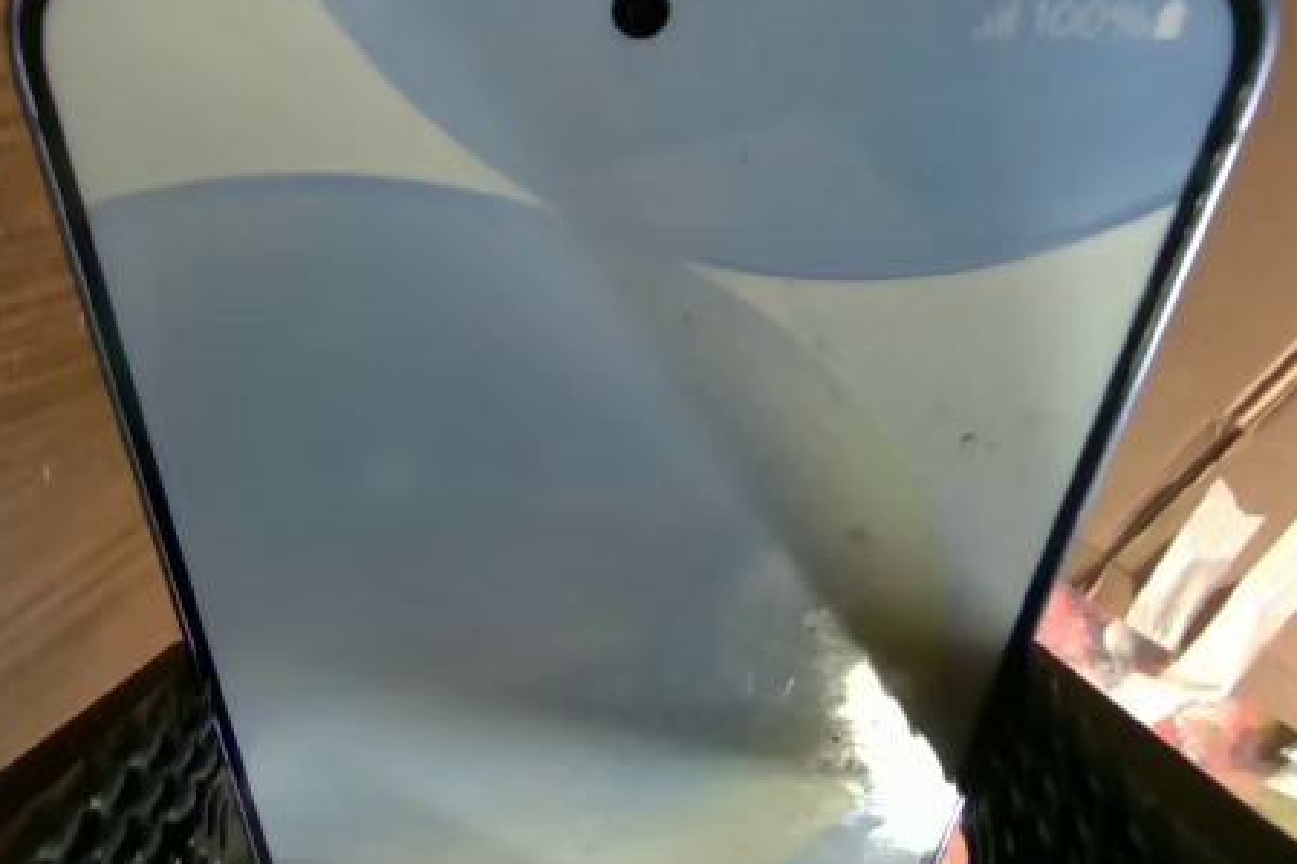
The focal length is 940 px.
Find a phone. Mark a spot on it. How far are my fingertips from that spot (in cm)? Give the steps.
Where the fingertips would meet: at (555, 694), depth: about 9.5 cm
Phone: at (636, 218), depth: about 6.2 cm
Forward = object depth - fingertip depth = 6.2 - 9.5 = -3.3 cm
Right of the fingertips: about 0.6 cm
Down from the fingertips: about -4.3 cm
Total distance = sqrt(forward^2 + right^2 + down^2) = sqrt((-3.3)^2 + 0.6^2 + (-4.3)^2) = 5.5 cm
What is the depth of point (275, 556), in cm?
7.7
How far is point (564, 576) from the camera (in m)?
0.079
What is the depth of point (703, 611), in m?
0.081
